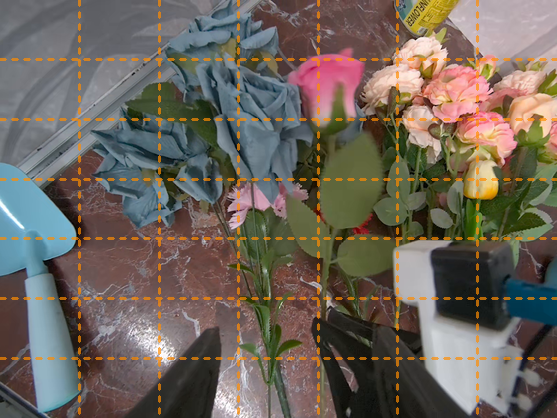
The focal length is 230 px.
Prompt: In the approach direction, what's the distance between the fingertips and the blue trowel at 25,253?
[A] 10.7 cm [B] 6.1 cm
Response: A

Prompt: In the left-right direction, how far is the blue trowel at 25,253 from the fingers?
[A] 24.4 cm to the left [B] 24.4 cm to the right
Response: A

